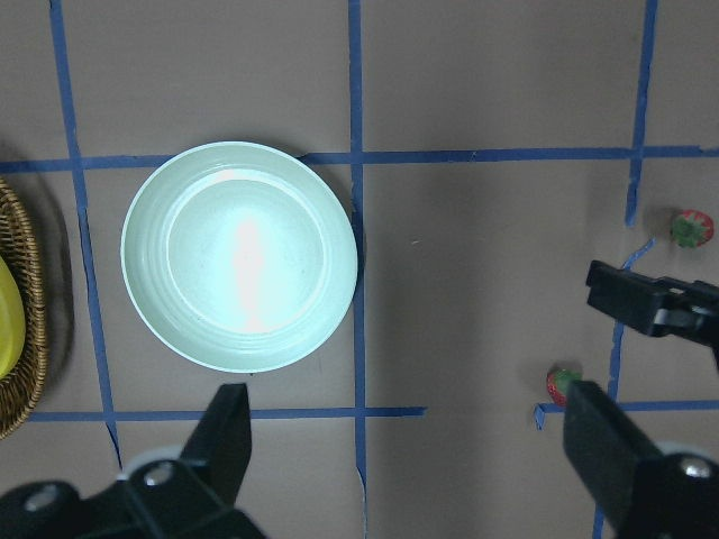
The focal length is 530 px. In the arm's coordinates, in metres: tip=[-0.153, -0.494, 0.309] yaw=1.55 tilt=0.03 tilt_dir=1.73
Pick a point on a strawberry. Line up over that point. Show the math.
Strawberry: at (692, 227)
Where the gripper would land: (380, 241)
Gap right in the image ≈ 0.259 m
Gap up in the image ≈ 0.011 m
Image right, in the arm's axes = (cos(yaw), sin(yaw)) = (cos(1.55), sin(1.55)) = (0.021, 1.000)
Image up, in the arm's axes = (-sin(yaw), cos(yaw)) = (-1.000, 0.021)
Move = gap right × image right + gap up × image up = 0.259 × (0.021, 1.000) + 0.011 × (-1.000, 0.021) = (-0.006, 0.259) m
Target = tip + move = (-0.153, -0.494) + (-0.006, 0.259) = (-0.159, -0.235) m
Length of the move = √((-0.006)² + 0.259²) = 0.259 m
Lined up before the move (within 0.02 m)? 0.259 ≥ 0.02, so no
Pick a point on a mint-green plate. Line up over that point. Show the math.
Mint-green plate: at (238, 247)
Where the gripper would land: (380, 241)
Gap right in the image ≈ -0.123 m
Gap up in the image ≈ -0.003 m
Image right, in the arm's axes = (cos(yaw), sin(yaw)) = (cos(1.55), sin(1.55)) = (0.021, 1.000)
Image up, in the arm's axes = (-sin(yaw), cos(yaw)) = (-1.000, 0.021)
Move = gap right × image right + gap up × image up = -0.123 × (0.021, 1.000) + (-0.003) × (-1.000, 0.021) = (0.000, -0.123) m
Target = tip + move = (-0.153, -0.494) + (0.000, -0.123) = (-0.153, -0.617) m
Length of the move = √(0.000² + (-0.123)²) = 0.123 m
Lined up before the move (within 0.02 m)? 0.123 ≥ 0.02, so no
